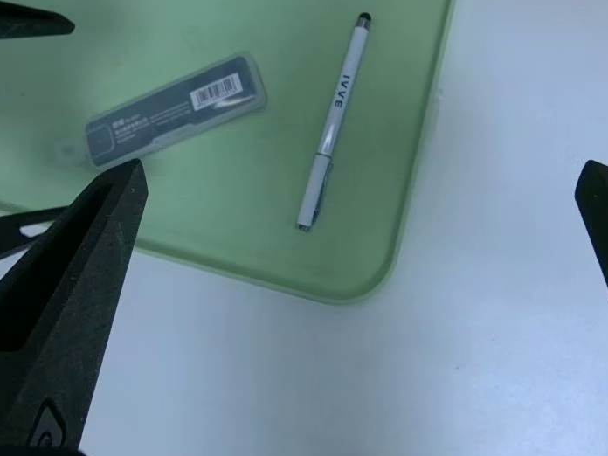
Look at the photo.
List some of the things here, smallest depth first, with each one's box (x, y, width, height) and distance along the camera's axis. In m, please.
1. white pen: [297, 13, 74, 218], 0.347 m
2. gray plastic case: [85, 53, 181, 116], 0.358 m

